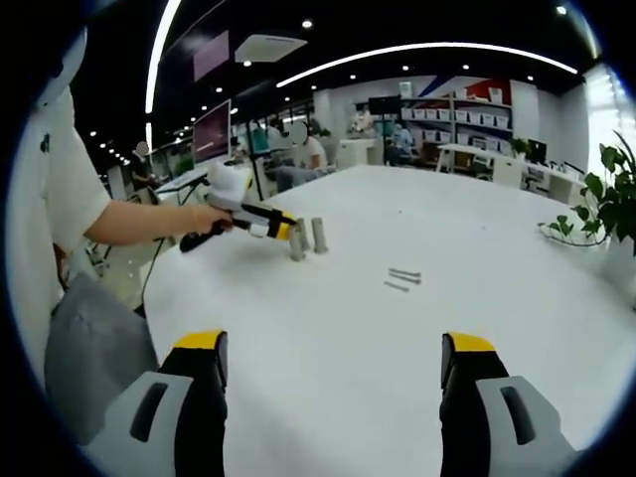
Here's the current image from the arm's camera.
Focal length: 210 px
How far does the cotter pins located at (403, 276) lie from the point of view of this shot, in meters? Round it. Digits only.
0.31
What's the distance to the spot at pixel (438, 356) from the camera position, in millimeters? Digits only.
181
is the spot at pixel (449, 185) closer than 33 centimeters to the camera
No.
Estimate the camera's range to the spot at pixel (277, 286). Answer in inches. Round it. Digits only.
13
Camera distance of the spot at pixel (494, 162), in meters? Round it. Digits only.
1.92
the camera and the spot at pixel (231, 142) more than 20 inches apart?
Yes.
